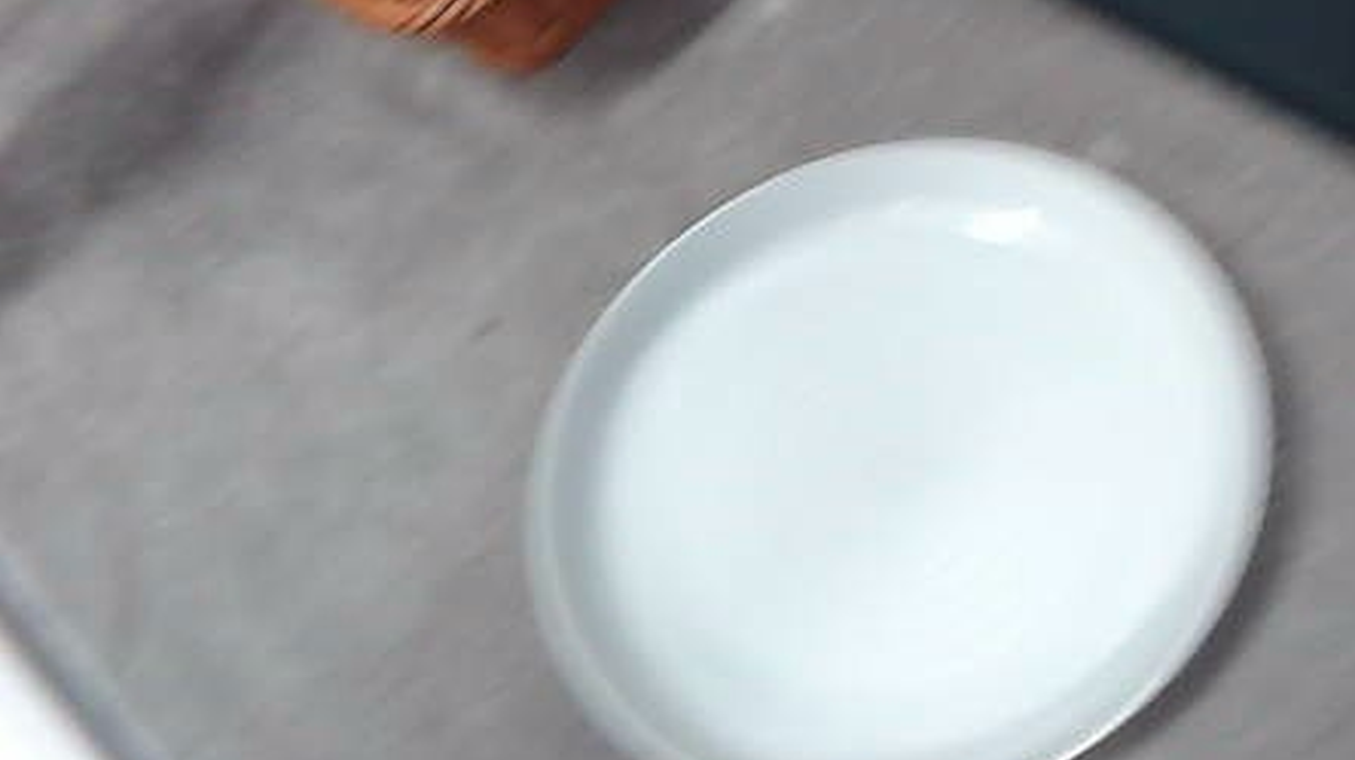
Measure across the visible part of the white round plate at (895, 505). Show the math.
True size: about 18.7 cm
Opposite edges: (532, 479), (1264, 479)
Size in pixels = 1264 - 532 = 732 px
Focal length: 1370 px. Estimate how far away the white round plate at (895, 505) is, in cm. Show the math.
Depth = focal length * true size / size in pixels = 1370 * 18.7 / 732 = 35.0 cm
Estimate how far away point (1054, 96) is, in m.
0.40
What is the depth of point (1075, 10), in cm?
41.1
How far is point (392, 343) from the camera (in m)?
0.43
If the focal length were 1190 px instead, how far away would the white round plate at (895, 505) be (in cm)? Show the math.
Depth = focal length * true size / size in pixels = 1190 * 18.7 / 732 = 30.4 cm
